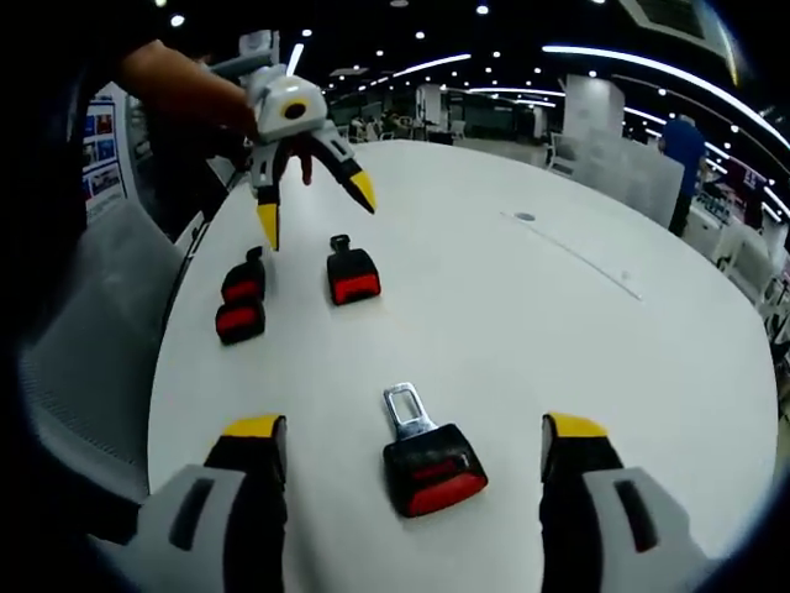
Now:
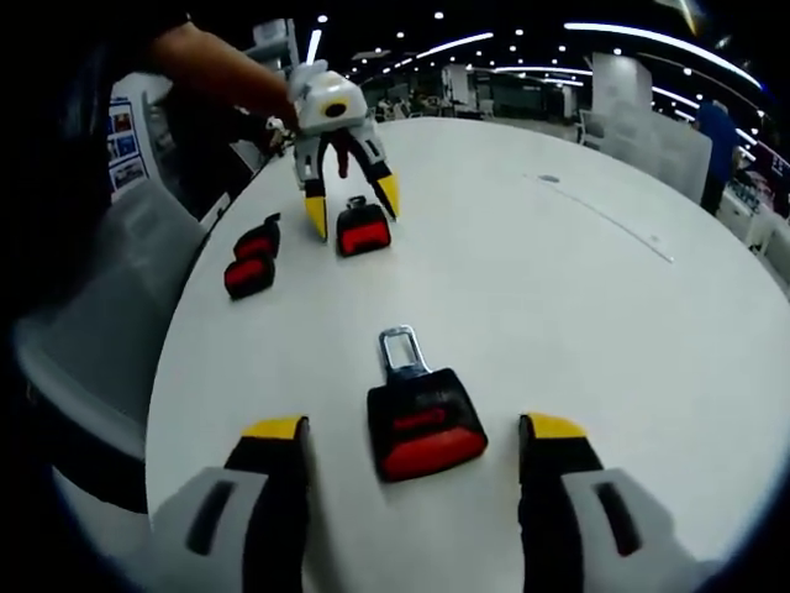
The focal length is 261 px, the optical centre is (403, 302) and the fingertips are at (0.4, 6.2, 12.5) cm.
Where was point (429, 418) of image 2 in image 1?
[441, 470]
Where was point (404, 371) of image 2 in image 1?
[411, 426]
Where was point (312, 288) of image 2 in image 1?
[306, 335]
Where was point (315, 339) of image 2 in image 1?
[315, 389]
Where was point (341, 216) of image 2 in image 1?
[330, 261]
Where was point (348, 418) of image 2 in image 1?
[360, 460]
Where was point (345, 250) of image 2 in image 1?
[337, 299]
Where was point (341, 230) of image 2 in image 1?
[332, 278]
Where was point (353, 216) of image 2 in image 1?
[342, 263]
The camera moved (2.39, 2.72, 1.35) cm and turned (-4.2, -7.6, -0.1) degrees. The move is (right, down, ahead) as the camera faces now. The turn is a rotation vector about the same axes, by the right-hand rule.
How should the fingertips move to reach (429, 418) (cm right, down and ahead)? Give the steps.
Same point in image 1: (441, 470)
Lens distortion: too large to triangulate
Depth by eye ~ 10.5 cm
Right of the camera ~ 1.1 cm
Down from the camera ~ 5.0 cm
From the fingertips = (right, down, depth) - fingertips = (1.1, 5.0, 10.5) - (0.4, 6.2, 12.5) = (0.7, -1.2, -2.0) cm
Between the fingers? maybe
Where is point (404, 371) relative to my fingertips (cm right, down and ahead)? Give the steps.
Same point in image 1: (411, 426)
Lens distortion: small
Without the rotation = (411, 426) rotated by (4.2, 7.6, 0.1) degrees = (445, 405)
Disparity in x = 445 - 404 = 41 px
Pixels from centre = 445 - 403 = 42 px
Depth = (focal length * move right - pixels from centre * move ahead) / disparity = (261 * 2.39 - 42 * 1.35) / 41 = (623.79 - 56.7) / 41 = 567.09 / 41 = 13.8 cm
Right of the camera = (x - centre x) * depth / focal length = (404 - 403) * 13.8 / 261 = 0.1 cm
Down from the camera = (y - centre y) * depth / focal length = (371 - 302) * 13.8 / 261 = 3.6 cm
From the fingertips = (right, down, depth) - fingertips = (0.1, 3.6, 13.8) - (0.4, 6.2, 12.5) = (-0.3, -2.6, 1.3) cm
Between the fingers? no
